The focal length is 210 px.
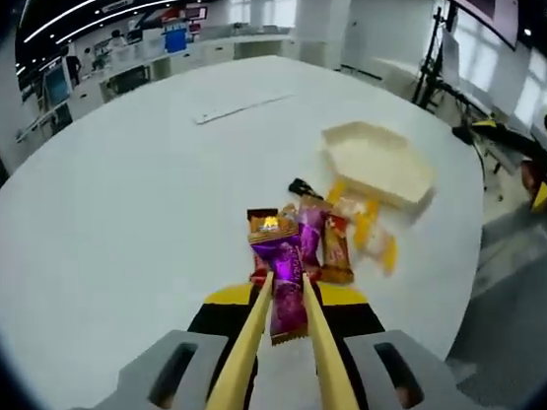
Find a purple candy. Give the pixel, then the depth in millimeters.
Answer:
(285, 282), 132 millimeters

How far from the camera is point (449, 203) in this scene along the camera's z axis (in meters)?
0.28

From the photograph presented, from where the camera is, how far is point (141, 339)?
0.15 meters

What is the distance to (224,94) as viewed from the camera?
1.780ft

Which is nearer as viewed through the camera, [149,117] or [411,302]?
[411,302]

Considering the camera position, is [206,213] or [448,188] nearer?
[206,213]

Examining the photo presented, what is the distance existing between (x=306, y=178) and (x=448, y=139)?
21.50 inches

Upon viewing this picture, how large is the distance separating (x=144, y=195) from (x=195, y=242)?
13.1cm

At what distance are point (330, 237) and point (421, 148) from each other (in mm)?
375

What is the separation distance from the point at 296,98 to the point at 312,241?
18.26 inches

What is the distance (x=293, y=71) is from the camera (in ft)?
2.45

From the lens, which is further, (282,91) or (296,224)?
(282,91)

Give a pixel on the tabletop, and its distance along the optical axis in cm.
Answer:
[129,188], 28.6 cm

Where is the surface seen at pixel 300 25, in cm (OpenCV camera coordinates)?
(51.5, -380.4, 317.2)

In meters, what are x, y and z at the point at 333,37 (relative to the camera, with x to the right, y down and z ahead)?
(1.160, -3.308, 3.027)

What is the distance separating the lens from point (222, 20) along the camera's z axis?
378.4 centimetres

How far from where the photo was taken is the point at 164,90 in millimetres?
617

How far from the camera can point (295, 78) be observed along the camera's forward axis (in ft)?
2.21

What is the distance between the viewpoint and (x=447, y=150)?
407 mm
